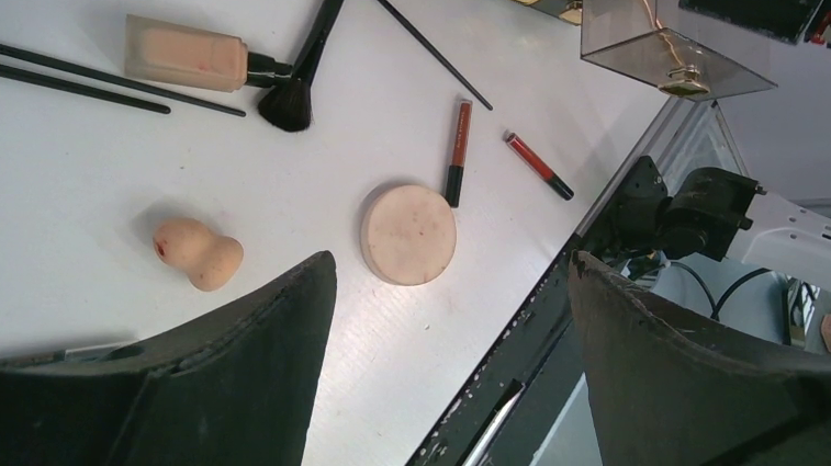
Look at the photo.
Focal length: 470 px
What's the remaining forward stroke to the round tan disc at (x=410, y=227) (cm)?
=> approximately 16.1 centimeters
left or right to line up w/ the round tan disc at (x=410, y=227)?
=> left
